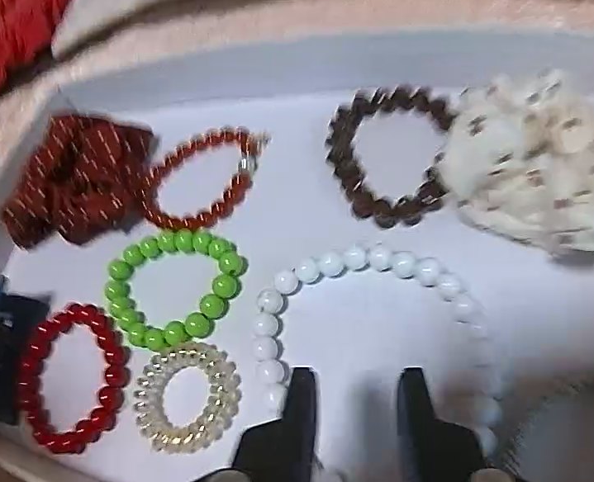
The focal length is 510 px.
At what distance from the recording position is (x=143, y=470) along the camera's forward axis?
170 millimetres

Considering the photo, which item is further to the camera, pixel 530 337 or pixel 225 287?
pixel 225 287

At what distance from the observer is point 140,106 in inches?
11.37

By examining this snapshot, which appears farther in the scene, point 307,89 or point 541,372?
point 307,89

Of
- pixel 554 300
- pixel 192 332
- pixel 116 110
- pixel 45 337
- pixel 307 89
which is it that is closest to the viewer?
pixel 554 300

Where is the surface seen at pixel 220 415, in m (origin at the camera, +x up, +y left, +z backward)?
(-0.061, 0.028, -0.172)

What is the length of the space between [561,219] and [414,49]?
0.377 feet

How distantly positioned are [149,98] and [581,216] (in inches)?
9.38

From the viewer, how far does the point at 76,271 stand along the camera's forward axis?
236mm

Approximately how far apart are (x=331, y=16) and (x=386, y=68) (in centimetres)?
8.4

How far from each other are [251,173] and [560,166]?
0.132 meters

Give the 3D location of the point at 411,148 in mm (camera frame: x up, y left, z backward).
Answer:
(39, -48, -211)

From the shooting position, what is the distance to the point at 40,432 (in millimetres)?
188

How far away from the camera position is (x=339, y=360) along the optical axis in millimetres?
170

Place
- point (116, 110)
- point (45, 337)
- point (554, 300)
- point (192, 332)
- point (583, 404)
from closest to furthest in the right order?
point (583, 404)
point (554, 300)
point (192, 332)
point (45, 337)
point (116, 110)

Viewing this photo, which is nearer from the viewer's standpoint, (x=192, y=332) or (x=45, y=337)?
(x=192, y=332)

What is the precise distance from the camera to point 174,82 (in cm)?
26.9

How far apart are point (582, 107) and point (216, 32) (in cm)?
23.8

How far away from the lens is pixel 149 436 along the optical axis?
6.95 inches

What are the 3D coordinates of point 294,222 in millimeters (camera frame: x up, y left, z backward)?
(8, 1, -208)

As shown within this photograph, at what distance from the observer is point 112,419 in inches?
7.24

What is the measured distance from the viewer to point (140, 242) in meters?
0.220

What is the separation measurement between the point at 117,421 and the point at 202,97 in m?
0.174
